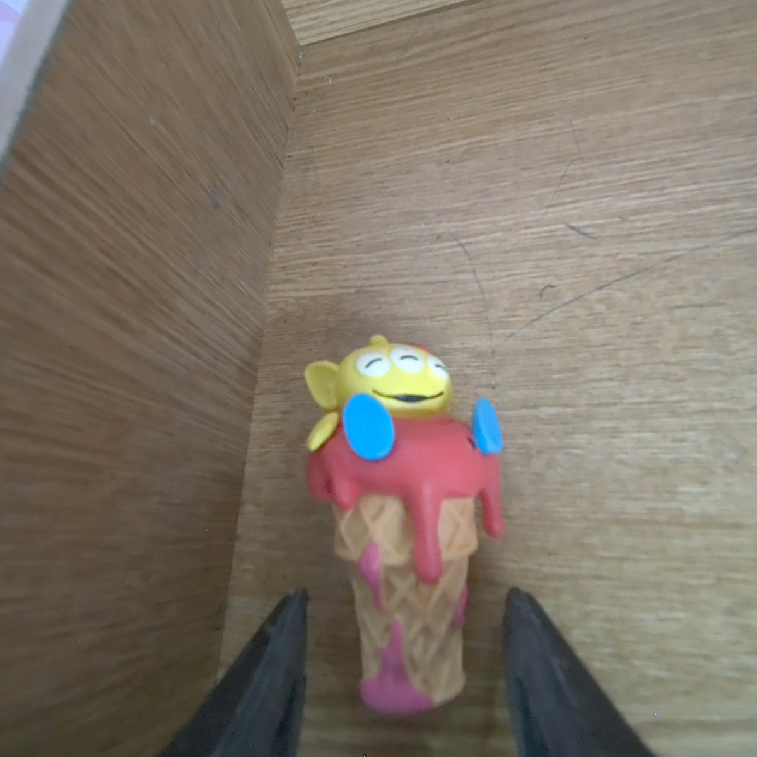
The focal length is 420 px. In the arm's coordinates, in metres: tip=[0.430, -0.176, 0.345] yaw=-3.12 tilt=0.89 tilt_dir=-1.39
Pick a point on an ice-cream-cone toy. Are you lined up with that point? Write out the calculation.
Ice-cream-cone toy: pixel (405, 525)
Going straight down, the gripper lands at: (404, 616)
Gap right in the picture ~ 0.006 m
Gap up in the picture ~ 0.016 m
Picture right, in the arm's axes = (cos(yaw), sin(yaw)) = (cos(-3.12), sin(-3.12)) = (-1.000, -0.022)
Picture up, in the arm's axes = (-sin(yaw), cos(yaw)) = (0.022, -1.000)
Move = gap right * picture right + gap up * picture up = 0.006 * (-1.000, -0.022) + 0.016 * (0.022, -1.000) = (-0.006, -0.016) m
Goal = tip + move = (0.430, -0.176) + (-0.006, -0.016) = (0.424, -0.192) m
Distance to move = sqrt((-0.006)**2 + (-0.016)**2) = 0.017 m
Lined up (within 0.02 m)? 0.017 < 0.02, so yes
